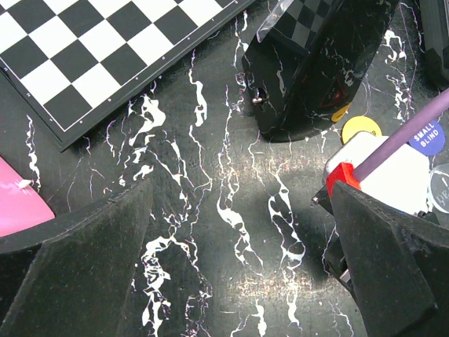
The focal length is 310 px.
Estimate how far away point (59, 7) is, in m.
0.325
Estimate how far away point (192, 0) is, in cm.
34.3
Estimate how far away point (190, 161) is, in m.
0.332
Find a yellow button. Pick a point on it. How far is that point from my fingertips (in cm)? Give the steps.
Where the fingertips would meet: pixel (241, 188), depth ~ 14.9 cm
Yellow button: pixel (358, 124), depth ~ 35.5 cm
Ahead = object depth - fingertip depth = 35.5 - 14.9 = 20.6 cm
Right of the fingertips ~ 13.2 cm
Down from the fingertips ~ -4.9 cm
Distance = sqrt(ahead**2 + right**2 + down**2) = sqrt(20.6**2 + 13.2**2 + (-4.9)**2) = 25.0 cm
